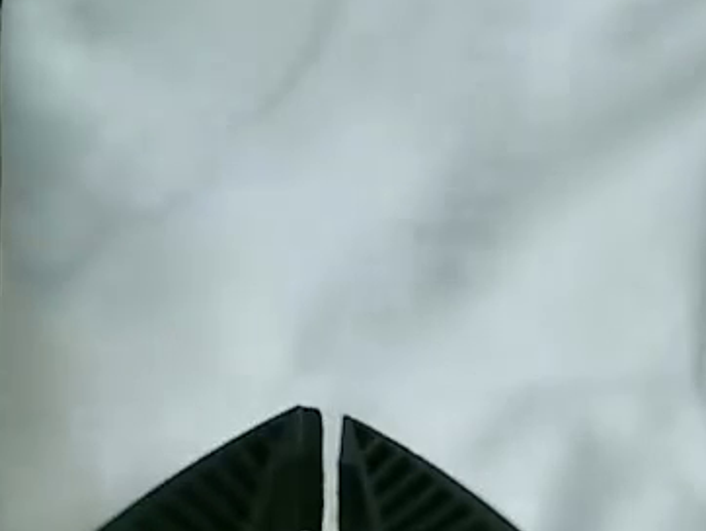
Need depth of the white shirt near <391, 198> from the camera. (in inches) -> Close to 7.8 inches.
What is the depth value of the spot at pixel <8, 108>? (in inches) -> Somewhere near 7.4 inches.
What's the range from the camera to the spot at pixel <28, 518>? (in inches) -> Its depth is about 7.5 inches.
